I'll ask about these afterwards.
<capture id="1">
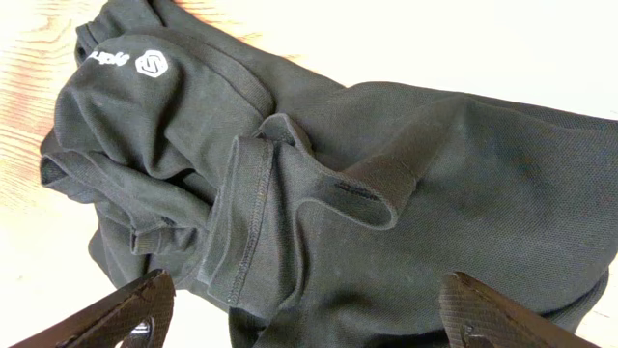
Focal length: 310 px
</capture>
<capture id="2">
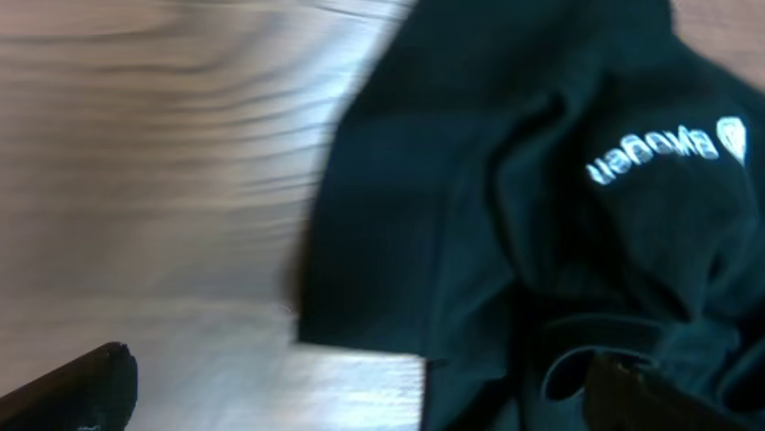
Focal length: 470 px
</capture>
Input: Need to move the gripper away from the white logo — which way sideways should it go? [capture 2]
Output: left
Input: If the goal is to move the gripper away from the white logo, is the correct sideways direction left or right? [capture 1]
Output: right
